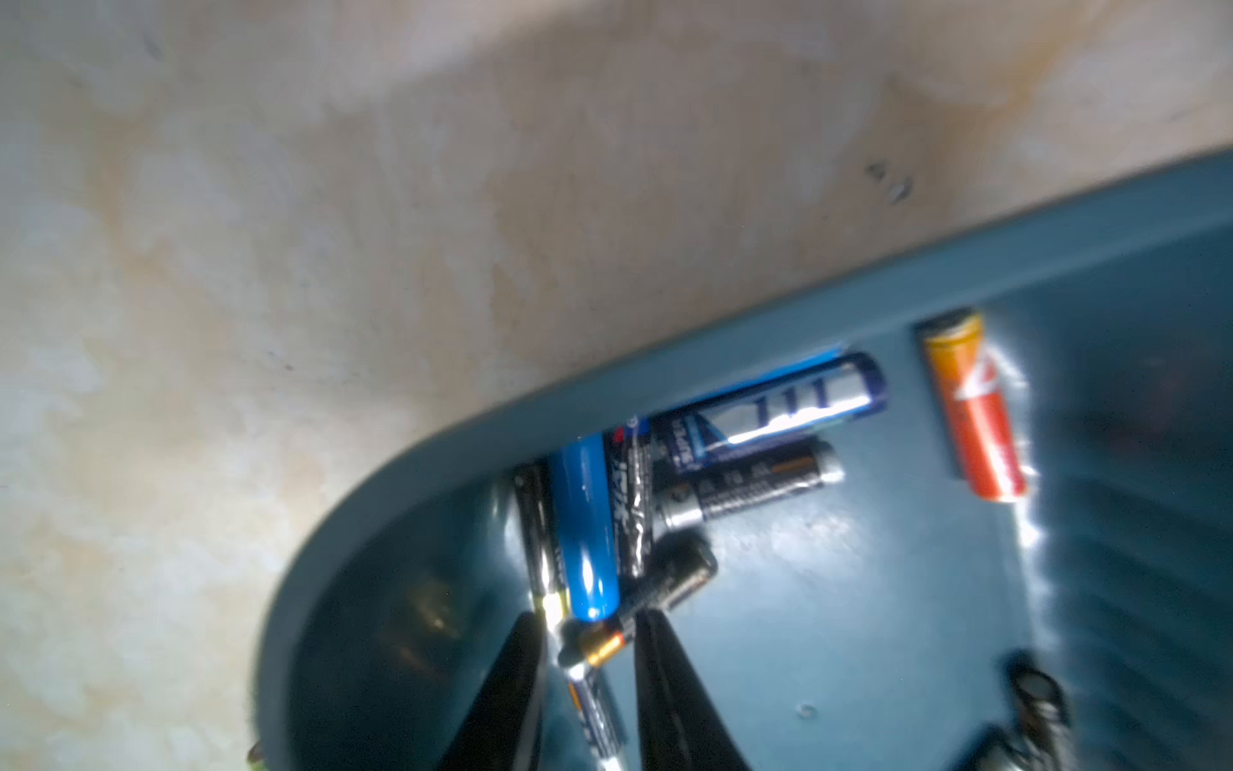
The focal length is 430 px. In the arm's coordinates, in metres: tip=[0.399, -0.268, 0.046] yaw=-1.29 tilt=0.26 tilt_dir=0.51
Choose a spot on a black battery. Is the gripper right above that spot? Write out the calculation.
Black battery: pixel (673, 581)
Spot straight below the gripper: (602, 603)
Error right in the image ≈ 0.018 m
Error up in the image ≈ 0.000 m
Image right, in the arm's axes = (cos(yaw), sin(yaw)) = (cos(-1.29), sin(-1.29)) = (0.277, -0.961)
Image up, in the arm's axes = (-sin(yaw), cos(yaw)) = (0.961, 0.277)
Move = error right × image right + error up × image up = 0.018 × (0.277, -0.961) + 0.000 × (0.961, 0.277) = (0.005, -0.017) m
Target = tip + move = (0.399, -0.268) + (0.005, -0.017) = (0.404, -0.285) m
Distance to move = √(0.005² + (-0.017)²) = 0.018 m
Lined up (within 0.02 m)? 0.018 < 0.02, so yes
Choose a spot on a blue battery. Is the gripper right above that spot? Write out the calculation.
Blue battery: pixel (586, 527)
Spot straight below the gripper: (602, 603)
Error right in the image ≈ -0.004 m
Error up in the image ≈ 0.018 m
Image right, in the arm's axes = (cos(yaw), sin(yaw)) = (cos(-1.29), sin(-1.29)) = (0.277, -0.961)
Image up, in the arm's axes = (-sin(yaw), cos(yaw)) = (0.961, 0.277)
Move = error right × image right + error up × image up = -0.004 × (0.277, -0.961) + 0.018 × (0.961, 0.277) = (0.016, 0.009) m
Target = tip + move = (0.399, -0.268) + (0.016, 0.009) = (0.415, -0.259) m
Distance to move = √(0.016² + 0.009²) = 0.018 m
Lined up (within 0.02 m)? 0.018 < 0.02, so yes
